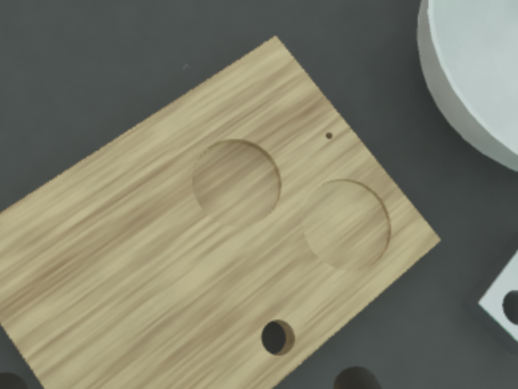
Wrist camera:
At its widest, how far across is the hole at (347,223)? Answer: Around 0.05 m.
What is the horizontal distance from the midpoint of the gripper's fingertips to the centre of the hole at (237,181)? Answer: Around 0.11 m.
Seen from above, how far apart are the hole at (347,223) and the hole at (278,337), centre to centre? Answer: Around 0.07 m.
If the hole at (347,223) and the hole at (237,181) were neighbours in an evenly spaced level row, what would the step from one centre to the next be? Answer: Around 0.07 m.
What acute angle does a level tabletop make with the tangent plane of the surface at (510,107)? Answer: Around 0 deg.
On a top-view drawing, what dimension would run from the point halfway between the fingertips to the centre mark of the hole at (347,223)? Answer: Around 0.13 m.
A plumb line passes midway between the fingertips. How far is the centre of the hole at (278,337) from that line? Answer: Around 0.07 m.
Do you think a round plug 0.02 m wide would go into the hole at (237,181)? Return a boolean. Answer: True
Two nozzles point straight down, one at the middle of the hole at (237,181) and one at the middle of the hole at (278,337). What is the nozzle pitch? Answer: Around 0.09 m.
